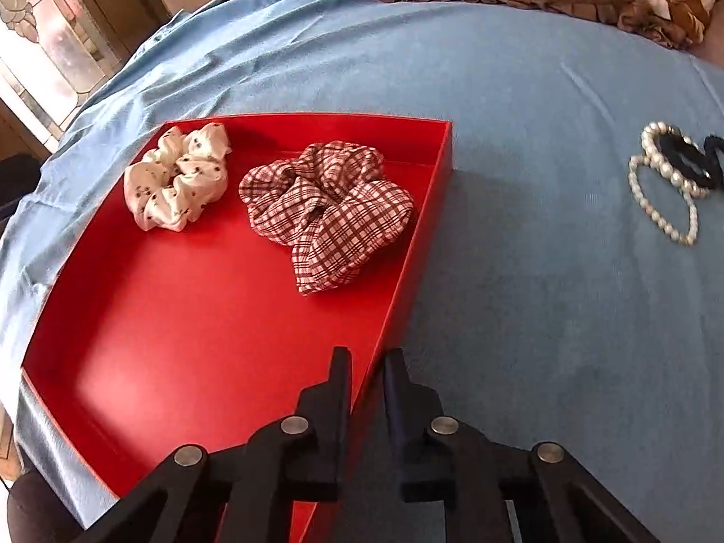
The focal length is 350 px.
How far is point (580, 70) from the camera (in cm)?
21.9
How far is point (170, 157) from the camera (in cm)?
20.8
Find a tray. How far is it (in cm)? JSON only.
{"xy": [199, 329], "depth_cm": 16.9}
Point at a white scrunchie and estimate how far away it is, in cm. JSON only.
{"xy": [178, 185], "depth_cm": 19.4}
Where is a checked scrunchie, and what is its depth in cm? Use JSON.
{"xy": [325, 213], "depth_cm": 14.9}
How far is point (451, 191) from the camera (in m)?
0.184
